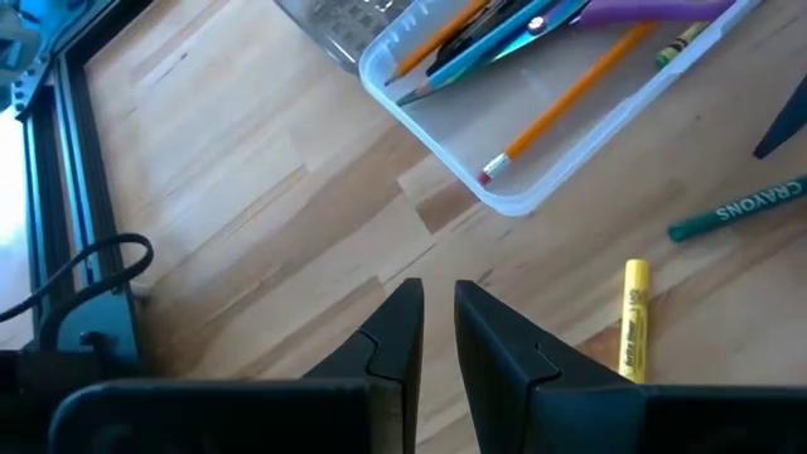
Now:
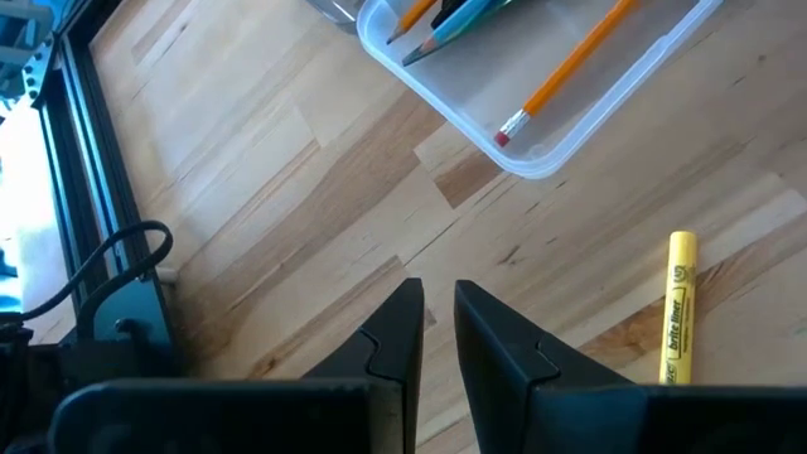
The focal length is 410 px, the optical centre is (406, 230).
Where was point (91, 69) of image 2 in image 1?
[83, 88]
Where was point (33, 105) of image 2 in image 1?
[18, 117]
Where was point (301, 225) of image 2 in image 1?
[284, 244]
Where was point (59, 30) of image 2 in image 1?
[57, 49]
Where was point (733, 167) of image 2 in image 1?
[678, 206]
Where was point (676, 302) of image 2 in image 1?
[631, 322]
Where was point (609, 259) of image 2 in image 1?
[573, 284]
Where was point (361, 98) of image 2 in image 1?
[350, 130]
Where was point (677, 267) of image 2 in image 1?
[632, 291]
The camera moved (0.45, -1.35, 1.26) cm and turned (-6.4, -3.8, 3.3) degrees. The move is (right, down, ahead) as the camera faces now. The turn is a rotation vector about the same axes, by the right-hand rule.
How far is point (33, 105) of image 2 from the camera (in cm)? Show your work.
Same point in image 1: (18, 117)
Lens distortion: small
With the camera's turn undone = (18, 117) rotated by (6.4, 3.8, -3.3) degrees = (48, 96)
Shift in x = 48 - 33 = 15 px
Pixels from centre = 48 - 406 = -358 px
Depth = (focal length * move right - pixels from centre * move ahead) / shift = (410 * 0.45 - (-358) * 1.26) / 15 = (184.5 - (-451.08)) / 15 = 635.58 / 15 = 42.4 cm
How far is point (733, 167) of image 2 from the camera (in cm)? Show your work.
Same point in image 1: (678, 206)
Lens distortion: small
With the camera's turn undone = (678, 206) rotated by (6.4, 3.8, -3.3) degrees = (720, 140)
Shift in y = 140 - 167 = -27 px
Pixels from centre = 140 - 230 = -90 px
Depth = (focal length * move down - pixels from centre * move ahead) / shift = (410 * (-1.35) - (-90) * 1.26) / (-27) = (-553.5 - (-113.4)) / (-27) = -440.1 / (-27) = 16.3 cm
